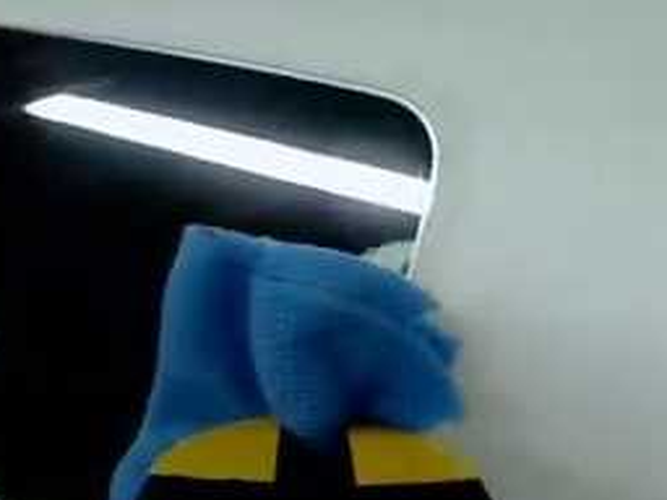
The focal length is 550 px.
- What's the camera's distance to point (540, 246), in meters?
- About 0.135 m
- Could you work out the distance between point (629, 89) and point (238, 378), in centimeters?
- About 12.5 cm
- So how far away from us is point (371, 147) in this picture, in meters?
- About 0.138 m
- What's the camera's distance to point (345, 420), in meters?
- About 0.107 m
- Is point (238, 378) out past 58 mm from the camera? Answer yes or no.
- Yes
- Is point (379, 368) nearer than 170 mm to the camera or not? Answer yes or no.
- Yes
